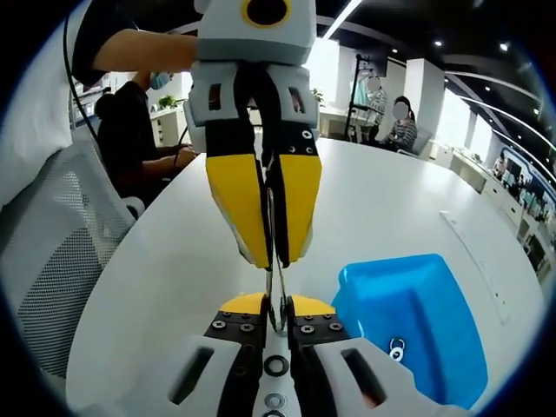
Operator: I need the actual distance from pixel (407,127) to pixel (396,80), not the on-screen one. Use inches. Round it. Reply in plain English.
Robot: The distance of pixel (407,127) from pixel (396,80) is about 112 in.
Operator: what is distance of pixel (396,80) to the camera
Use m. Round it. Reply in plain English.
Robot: The depth of pixel (396,80) is 2.79 m.
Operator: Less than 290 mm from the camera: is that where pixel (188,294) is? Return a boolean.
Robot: True
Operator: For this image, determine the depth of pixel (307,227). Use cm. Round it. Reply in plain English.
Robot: The depth of pixel (307,227) is 8 cm.
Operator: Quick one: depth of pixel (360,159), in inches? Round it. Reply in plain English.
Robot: From the viewpoint of this photo, pixel (360,159) is 19 in away.
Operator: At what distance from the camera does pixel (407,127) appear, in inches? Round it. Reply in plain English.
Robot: The depth of pixel (407,127) is 59 in.
